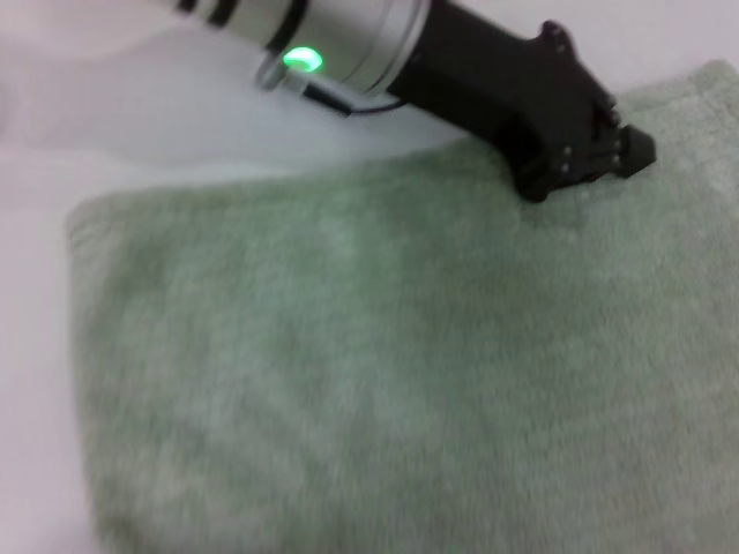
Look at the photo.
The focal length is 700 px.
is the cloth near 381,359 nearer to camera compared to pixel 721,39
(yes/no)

Yes

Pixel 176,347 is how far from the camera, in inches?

Approximately 11.9 inches

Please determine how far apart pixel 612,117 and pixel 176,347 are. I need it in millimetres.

Approximately 229 millimetres

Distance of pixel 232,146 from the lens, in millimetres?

Approximately 354 millimetres

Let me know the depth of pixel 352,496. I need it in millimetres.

Approximately 280 millimetres

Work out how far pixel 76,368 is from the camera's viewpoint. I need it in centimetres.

Approximately 29.6 centimetres

